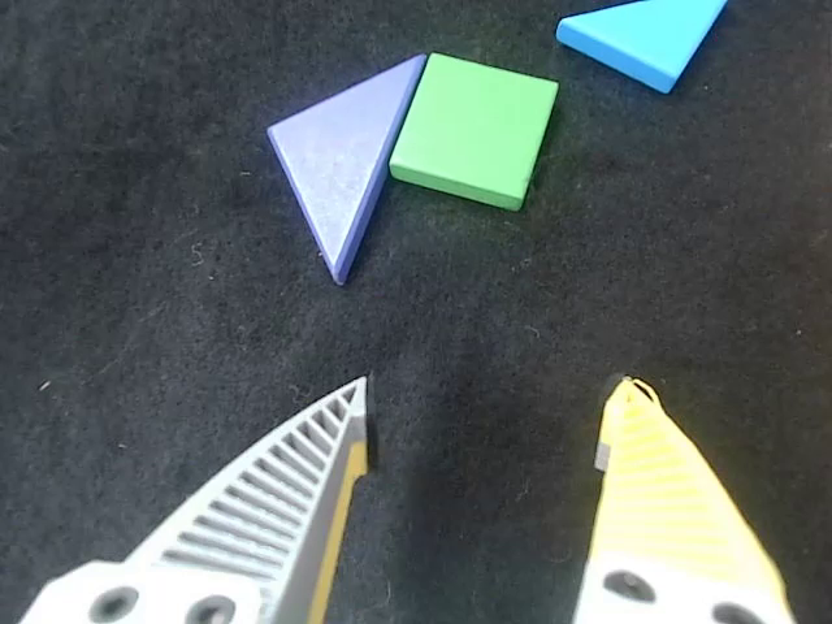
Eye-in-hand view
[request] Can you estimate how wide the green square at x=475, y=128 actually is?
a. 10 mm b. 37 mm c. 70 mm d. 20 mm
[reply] b. 37 mm
